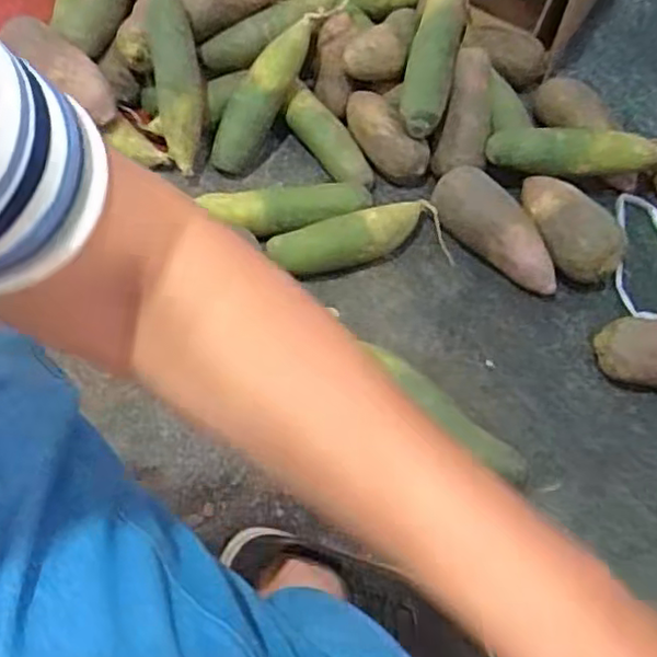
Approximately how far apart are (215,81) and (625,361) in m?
0.572

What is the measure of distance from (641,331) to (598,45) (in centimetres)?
48.7

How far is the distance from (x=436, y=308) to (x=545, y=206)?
16.7cm

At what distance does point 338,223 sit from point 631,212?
0.363 metres

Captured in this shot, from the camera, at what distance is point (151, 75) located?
0.823 meters

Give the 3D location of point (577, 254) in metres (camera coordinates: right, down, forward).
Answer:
(0.272, -0.081, 0.757)

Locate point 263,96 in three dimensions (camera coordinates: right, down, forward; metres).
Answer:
(-0.078, -0.276, 0.799)

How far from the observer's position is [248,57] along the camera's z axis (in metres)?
0.828

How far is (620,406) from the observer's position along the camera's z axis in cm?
73.6

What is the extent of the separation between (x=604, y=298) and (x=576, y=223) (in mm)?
101

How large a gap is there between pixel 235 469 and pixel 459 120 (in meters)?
0.483

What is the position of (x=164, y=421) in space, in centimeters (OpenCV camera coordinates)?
(-16.5, 9.3, 69.0)

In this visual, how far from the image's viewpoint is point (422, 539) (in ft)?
0.738

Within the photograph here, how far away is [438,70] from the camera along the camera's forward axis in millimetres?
816

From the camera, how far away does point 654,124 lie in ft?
3.034

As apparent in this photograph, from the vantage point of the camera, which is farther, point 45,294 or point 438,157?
point 438,157

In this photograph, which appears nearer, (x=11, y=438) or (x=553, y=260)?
(x=11, y=438)

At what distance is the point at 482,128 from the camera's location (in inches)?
32.83

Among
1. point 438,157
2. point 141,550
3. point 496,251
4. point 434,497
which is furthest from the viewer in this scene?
point 438,157

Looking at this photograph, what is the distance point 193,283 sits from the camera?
0.237 m

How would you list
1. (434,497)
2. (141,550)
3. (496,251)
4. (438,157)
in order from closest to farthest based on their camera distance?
(434,497)
(141,550)
(496,251)
(438,157)

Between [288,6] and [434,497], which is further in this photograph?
[288,6]

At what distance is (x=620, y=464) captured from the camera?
2.366ft
